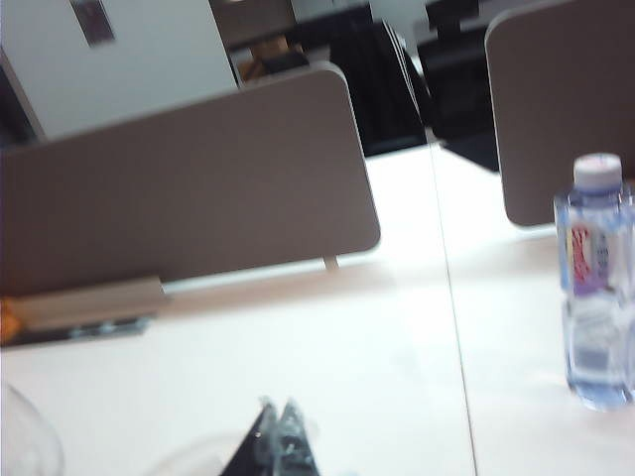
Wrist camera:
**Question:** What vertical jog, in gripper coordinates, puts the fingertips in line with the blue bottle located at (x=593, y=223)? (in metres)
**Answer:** The up/down move of the end effector in its own frame that lines it up with the blue bottle located at (x=593, y=223) is 0.089 metres down.

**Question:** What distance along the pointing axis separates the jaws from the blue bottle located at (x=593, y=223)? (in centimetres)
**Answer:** Depth-wise, along the approach, the blue bottle located at (x=593, y=223) lies in front of the fingers by 23.9 centimetres.

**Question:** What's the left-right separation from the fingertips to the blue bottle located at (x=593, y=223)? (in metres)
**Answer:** For the fingers to line up with the blue bottle located at (x=593, y=223), the hand should shift 0.208 metres to the right.

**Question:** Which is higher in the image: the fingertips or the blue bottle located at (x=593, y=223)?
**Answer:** In the image, the blue bottle located at (x=593, y=223) appears higher than the fingertips.

